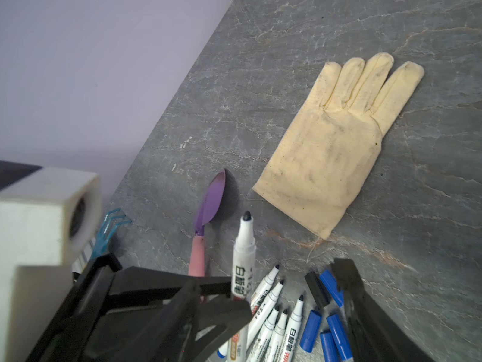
Does nudging the pink handle @ (196, 268) toward the left edge of the picture mean closing in on the cream work glove @ (319, 166) sideways?

no

If the arm must approach the cream work glove @ (319, 166) from the side without crossing over the purple trowel @ (212, 198) in the image, should it come from the left or right?

right

